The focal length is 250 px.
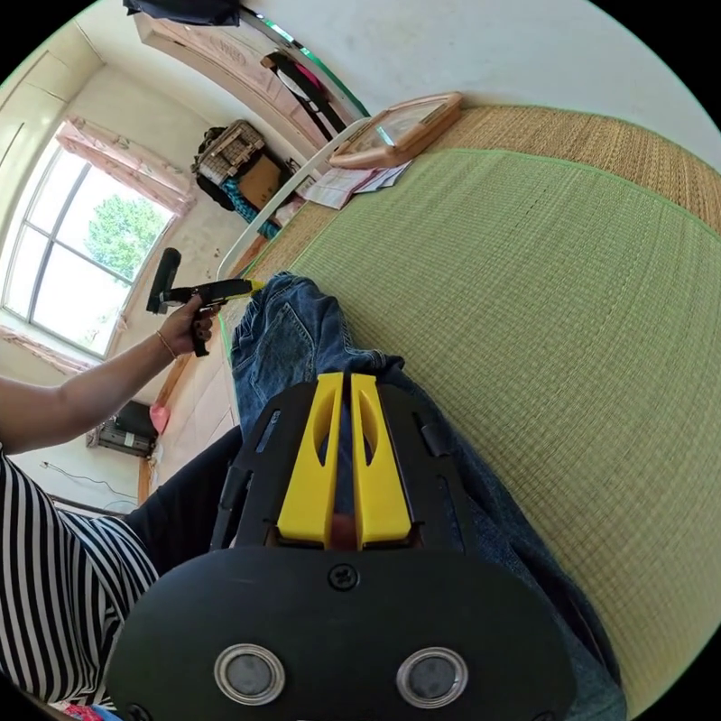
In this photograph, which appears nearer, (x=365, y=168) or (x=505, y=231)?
(x=505, y=231)

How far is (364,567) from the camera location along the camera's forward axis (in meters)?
0.045

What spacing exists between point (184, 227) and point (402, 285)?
3.956 meters

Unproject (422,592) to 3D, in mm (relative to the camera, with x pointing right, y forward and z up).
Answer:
(15, 40, -50)

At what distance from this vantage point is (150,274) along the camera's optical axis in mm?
2898

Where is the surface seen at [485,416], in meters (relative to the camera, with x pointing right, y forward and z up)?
(0.168, 0.312, -0.072)

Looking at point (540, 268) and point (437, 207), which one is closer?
point (540, 268)

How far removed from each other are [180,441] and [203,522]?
10.294 ft

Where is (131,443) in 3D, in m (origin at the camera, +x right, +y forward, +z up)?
(-4.238, 3.302, -1.440)

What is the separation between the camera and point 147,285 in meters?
2.934

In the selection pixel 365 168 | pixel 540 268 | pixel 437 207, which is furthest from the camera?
pixel 365 168

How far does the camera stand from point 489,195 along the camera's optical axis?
1.486ft

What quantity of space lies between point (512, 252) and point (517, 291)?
86 millimetres

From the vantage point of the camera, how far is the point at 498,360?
1.086 feet

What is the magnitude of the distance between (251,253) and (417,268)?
12.513 ft

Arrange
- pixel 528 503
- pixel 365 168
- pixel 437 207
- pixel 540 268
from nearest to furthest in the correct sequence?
pixel 528 503 → pixel 540 268 → pixel 437 207 → pixel 365 168

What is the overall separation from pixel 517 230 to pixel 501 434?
1.181 feet

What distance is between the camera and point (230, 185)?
7.476 feet

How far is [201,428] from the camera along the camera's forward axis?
244.3 cm

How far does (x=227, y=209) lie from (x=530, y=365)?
12.537 ft

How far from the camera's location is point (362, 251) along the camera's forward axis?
0.626 m

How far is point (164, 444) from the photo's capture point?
3.212 m
